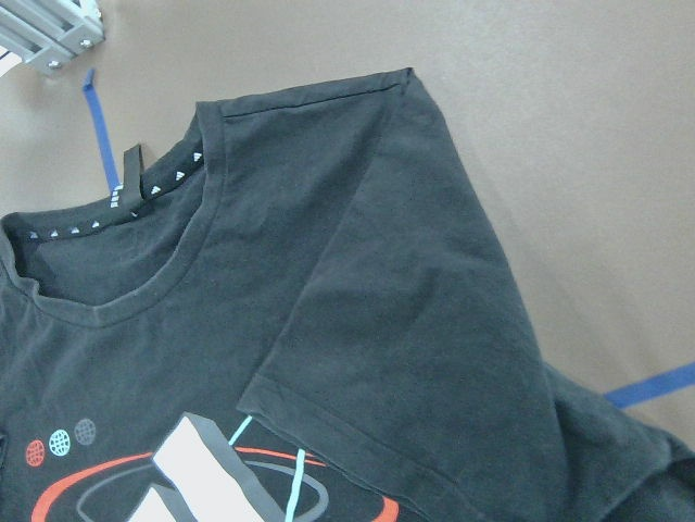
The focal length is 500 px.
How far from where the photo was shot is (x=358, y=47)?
333 millimetres

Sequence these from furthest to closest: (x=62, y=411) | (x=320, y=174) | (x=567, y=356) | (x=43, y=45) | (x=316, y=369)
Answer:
(x=43, y=45) → (x=62, y=411) → (x=320, y=174) → (x=316, y=369) → (x=567, y=356)

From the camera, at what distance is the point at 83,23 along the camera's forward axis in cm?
37.8

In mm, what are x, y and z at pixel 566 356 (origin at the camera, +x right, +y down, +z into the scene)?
(114, 51, 262)

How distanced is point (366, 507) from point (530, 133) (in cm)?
23.1

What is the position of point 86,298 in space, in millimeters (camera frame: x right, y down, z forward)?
(-190, 28, 363)

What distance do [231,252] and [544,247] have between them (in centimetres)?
19.3

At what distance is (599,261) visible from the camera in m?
0.265

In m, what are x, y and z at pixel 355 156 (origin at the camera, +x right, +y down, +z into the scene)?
(0.004, -0.065, 0.314)

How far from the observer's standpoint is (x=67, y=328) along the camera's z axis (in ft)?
1.183

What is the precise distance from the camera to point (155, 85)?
380 millimetres

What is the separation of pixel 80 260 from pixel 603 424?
352 mm

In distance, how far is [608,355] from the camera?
25.6 cm

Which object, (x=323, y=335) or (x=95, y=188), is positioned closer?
(x=323, y=335)

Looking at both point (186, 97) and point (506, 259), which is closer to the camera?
point (506, 259)

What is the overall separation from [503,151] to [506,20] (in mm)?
83

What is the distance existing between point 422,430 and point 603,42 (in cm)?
23.7

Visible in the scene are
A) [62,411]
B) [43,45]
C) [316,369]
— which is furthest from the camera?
[43,45]

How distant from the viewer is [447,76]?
1.016ft

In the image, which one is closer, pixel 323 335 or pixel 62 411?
pixel 323 335

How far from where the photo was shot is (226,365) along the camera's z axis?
12.64 inches

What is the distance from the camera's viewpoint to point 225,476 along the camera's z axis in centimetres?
30.9

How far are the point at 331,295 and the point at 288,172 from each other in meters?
0.091
